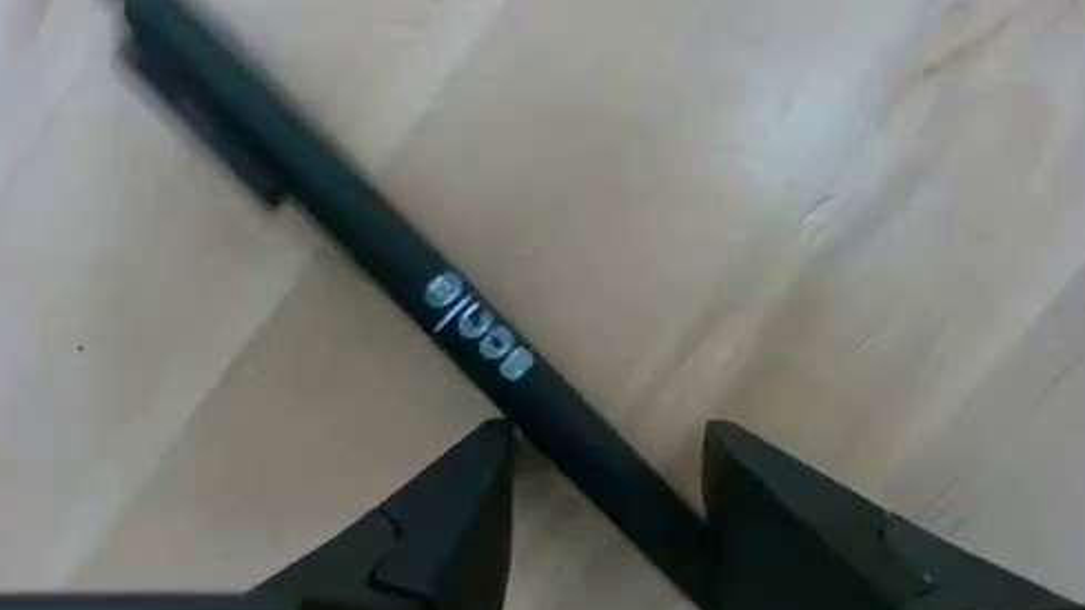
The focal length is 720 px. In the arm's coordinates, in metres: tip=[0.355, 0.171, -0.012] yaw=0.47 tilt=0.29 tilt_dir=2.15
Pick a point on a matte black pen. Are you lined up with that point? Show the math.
Matte black pen: pixel (396, 280)
Spot straight below the gripper: (622, 458)
Offset right in the picture ≈ -0.031 m
Offset up in the picture ≈ 0.027 m
Picture right, in the arm's axes = (cos(yaw), sin(yaw)) = (cos(0.47), sin(0.47)) = (0.892, 0.453)
Picture up, in the arm's axes = (-sin(yaw), cos(yaw)) = (-0.453, 0.892)
Move = offset right × picture right + offset up × picture up = -0.031 × (0.892, 0.453) + 0.027 × (-0.453, 0.892) = (-0.040, 0.010) m
Goal = tip + move = (0.355, 0.171) + (-0.040, 0.010) = (0.315, 0.181) m
Length of the move = √((-0.040)² + 0.010²) = 0.041 m
Lined up (within 0.02 m)? 0.041 ≥ 0.02, so no
